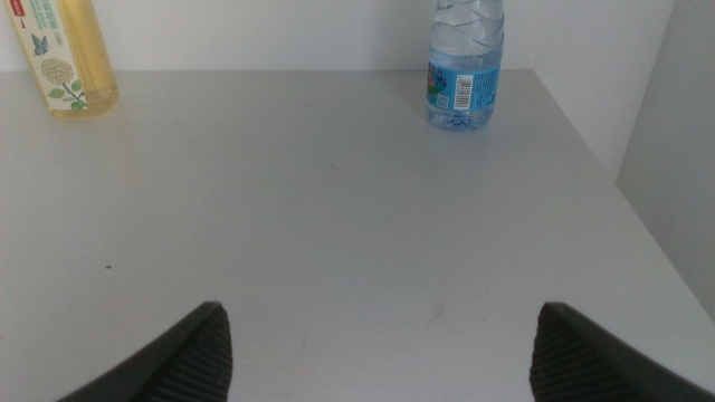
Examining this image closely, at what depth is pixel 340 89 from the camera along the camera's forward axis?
1.887ft

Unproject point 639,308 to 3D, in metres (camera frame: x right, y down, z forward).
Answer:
(0.173, 0.066, 0.311)

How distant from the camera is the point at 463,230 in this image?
372mm

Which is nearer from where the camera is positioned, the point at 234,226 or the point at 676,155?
the point at 234,226

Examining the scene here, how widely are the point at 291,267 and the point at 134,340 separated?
4.02 inches

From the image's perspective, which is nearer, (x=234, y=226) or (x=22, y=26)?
(x=234, y=226)

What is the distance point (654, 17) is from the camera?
1.808 feet

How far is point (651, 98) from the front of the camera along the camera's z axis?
585 mm

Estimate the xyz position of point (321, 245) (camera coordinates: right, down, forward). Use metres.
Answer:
(-0.026, 0.032, 0.357)

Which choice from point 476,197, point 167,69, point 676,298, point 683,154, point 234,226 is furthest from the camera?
point 167,69

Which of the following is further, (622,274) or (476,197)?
(476,197)

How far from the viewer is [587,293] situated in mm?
322

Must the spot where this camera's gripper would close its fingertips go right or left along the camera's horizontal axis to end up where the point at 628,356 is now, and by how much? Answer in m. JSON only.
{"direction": "right", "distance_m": 0.041}

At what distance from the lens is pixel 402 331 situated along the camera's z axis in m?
0.30

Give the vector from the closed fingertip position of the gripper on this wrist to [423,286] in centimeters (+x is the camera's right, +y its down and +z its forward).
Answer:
(3.6, 2.4, 20.7)

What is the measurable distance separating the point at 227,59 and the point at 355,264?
365mm

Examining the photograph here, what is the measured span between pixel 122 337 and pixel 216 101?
31.9 cm

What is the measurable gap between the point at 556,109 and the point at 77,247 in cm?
46.3

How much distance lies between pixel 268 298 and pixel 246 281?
2.2 centimetres

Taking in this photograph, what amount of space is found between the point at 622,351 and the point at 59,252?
361 mm

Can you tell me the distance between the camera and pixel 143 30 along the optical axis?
580 mm

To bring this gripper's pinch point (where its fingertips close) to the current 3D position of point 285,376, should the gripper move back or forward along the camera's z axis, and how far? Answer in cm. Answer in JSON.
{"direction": "forward", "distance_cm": 15.1}

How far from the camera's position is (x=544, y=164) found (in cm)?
44.8

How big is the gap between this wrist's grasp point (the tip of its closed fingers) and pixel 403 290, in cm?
20.6

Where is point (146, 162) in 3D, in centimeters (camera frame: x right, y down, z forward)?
(-18.5, -3.3, 44.5)

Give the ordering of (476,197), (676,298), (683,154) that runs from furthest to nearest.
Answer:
(683,154) → (476,197) → (676,298)

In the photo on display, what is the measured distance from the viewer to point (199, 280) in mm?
329
